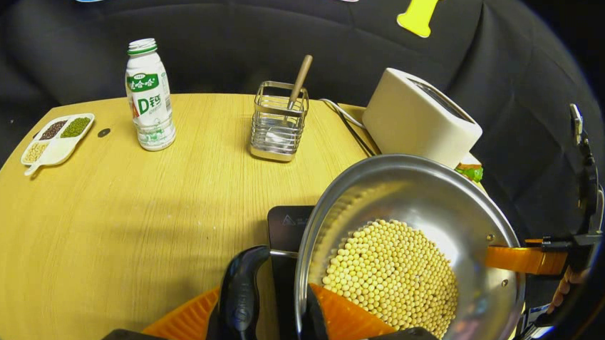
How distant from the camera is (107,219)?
0.207m

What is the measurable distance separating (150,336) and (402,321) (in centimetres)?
20.3

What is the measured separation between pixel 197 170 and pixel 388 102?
0.374m

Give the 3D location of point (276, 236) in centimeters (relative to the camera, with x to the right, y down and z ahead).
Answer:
(-2.3, 6.9, 20.1)

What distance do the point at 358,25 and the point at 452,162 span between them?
468 mm

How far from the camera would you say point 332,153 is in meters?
0.411

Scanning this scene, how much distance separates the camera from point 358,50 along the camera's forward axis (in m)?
0.561

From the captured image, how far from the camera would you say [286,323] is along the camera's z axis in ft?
0.432

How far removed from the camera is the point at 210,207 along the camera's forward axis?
269 mm

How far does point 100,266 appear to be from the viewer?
16.0cm

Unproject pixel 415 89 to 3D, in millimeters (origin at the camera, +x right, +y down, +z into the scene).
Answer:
(198, -157, 335)

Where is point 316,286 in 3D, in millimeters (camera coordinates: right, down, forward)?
(11, 84, 130)

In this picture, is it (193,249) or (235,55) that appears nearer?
(193,249)

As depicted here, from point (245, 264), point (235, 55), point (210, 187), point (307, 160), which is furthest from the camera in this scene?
point (235, 55)

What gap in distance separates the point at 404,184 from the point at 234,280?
0.649 ft

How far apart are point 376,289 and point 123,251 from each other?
0.907 feet

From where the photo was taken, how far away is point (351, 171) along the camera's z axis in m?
0.184

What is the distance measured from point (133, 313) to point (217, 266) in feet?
0.385

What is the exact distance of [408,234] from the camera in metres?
0.234

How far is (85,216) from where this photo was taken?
0.642ft

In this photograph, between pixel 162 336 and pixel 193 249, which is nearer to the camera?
pixel 162 336

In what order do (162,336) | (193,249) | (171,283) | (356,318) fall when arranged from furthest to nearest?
(193,249)
(171,283)
(356,318)
(162,336)

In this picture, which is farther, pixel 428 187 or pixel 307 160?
pixel 307 160
